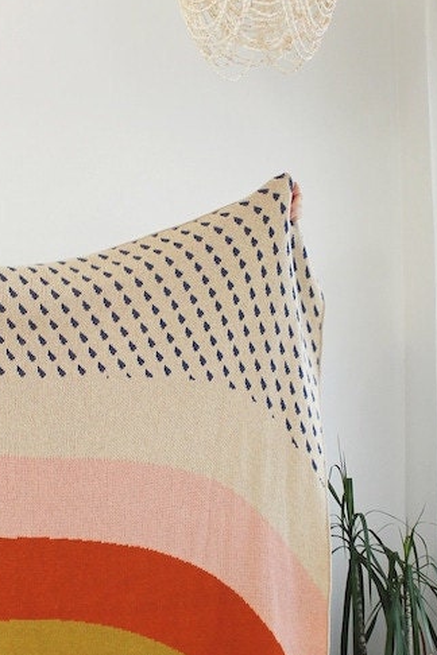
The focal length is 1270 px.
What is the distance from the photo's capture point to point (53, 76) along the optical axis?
10.2ft

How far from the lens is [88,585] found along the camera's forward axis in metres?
2.35

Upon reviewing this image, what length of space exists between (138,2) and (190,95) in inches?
10.5

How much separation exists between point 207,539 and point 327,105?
1.44 metres

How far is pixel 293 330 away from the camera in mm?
2372

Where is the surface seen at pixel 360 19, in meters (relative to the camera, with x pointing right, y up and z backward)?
(0.38, 0.83, -3.44)

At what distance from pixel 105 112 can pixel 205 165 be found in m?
0.28

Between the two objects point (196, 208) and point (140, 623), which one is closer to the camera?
point (140, 623)

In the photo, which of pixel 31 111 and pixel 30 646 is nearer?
pixel 30 646

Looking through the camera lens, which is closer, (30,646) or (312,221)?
(30,646)

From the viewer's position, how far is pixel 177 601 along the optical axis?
236 centimetres

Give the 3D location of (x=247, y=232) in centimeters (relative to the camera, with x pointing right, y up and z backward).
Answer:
(5, 18, -237)

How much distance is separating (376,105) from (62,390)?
4.83 ft

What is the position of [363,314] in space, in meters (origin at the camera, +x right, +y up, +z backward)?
(0.38, 0.03, -3.36)

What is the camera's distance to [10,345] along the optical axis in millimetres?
2337

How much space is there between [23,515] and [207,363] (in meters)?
0.44

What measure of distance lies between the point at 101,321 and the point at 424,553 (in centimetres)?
129

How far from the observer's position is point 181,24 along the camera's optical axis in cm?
325

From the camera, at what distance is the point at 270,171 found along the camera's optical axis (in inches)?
129

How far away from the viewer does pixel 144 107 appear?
3.19 m

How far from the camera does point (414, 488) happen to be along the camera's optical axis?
130 inches
